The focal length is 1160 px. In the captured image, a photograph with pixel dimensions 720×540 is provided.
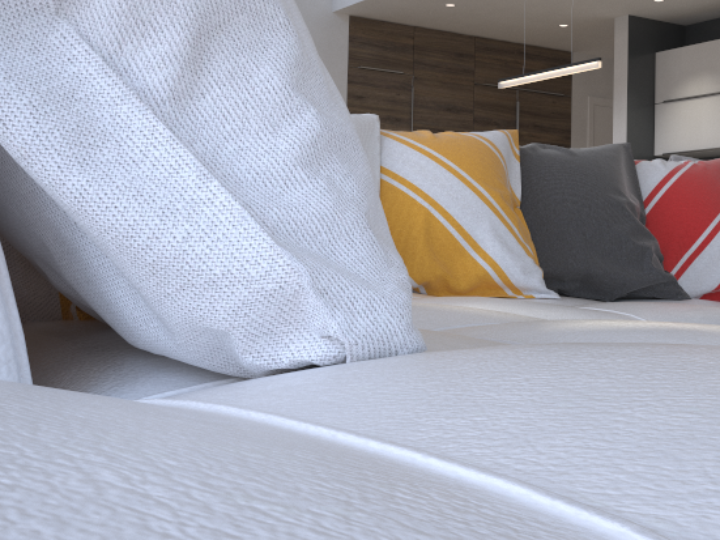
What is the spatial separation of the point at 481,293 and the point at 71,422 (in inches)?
87.6

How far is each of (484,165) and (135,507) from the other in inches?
94.4

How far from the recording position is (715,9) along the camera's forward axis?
27.3 feet

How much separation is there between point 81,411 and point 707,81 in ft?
27.8

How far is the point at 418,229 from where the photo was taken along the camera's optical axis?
2425 mm

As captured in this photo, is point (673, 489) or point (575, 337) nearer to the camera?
point (673, 489)

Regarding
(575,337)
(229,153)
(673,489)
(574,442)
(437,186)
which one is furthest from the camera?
(437,186)

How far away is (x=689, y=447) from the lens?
30cm

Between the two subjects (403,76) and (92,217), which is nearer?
(92,217)

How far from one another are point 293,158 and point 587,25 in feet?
28.8

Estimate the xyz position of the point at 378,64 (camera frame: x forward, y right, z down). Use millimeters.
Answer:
(9044, 144, -1612)

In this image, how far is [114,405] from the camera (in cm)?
32

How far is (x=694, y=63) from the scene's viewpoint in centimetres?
834

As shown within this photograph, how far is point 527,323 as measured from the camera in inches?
41.3

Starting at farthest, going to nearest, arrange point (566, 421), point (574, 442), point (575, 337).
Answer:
point (575, 337) > point (566, 421) > point (574, 442)

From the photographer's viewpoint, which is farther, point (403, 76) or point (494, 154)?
point (403, 76)

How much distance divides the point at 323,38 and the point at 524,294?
662 centimetres

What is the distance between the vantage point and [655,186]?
290cm

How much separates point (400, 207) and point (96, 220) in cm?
192

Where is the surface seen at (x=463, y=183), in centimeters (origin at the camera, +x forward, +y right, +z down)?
(250, 22, -19)

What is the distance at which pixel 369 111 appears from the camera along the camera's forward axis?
9002 millimetres

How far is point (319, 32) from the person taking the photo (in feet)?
28.8

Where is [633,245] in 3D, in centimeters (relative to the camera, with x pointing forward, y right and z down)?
(266, 63, -6)
